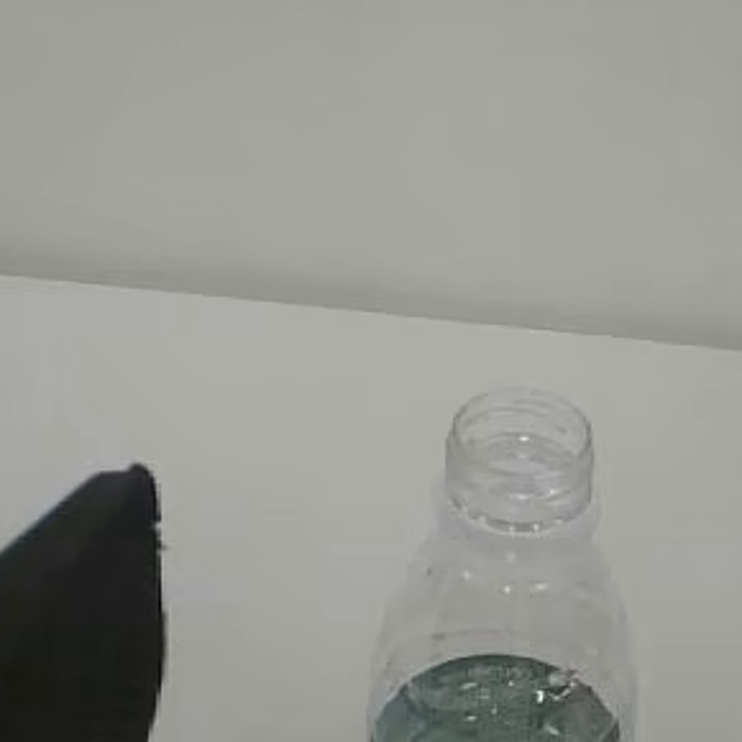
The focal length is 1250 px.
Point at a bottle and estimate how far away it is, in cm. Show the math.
Location: (502, 697)
Edge pixels: (377, 648), (628, 648)
Size in the image = 628 − 377 = 251 px
Real size ≈ 5.5 cm
Distance from the camera = focal length × real size ÷ size in the image = 1250 × 5.5 ÷ 251 = 27.4 cm
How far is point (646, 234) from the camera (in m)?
0.589
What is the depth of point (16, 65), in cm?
57.2
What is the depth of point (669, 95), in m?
0.551
